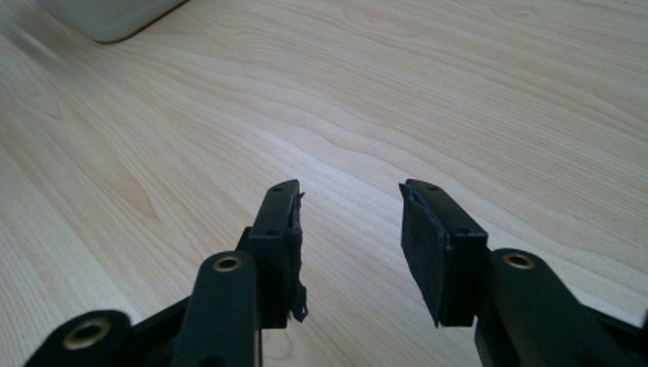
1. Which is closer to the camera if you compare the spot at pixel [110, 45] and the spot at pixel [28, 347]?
The spot at pixel [28, 347].
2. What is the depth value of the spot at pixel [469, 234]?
6.9 cm.
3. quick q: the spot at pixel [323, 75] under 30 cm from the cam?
Yes.
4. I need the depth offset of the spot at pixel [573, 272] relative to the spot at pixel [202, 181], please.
-5.6 cm.
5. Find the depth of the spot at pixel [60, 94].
28.3 cm.
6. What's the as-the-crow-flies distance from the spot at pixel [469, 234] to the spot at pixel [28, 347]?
21.7 cm.
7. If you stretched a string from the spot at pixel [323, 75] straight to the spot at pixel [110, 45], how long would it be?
21.8 cm.
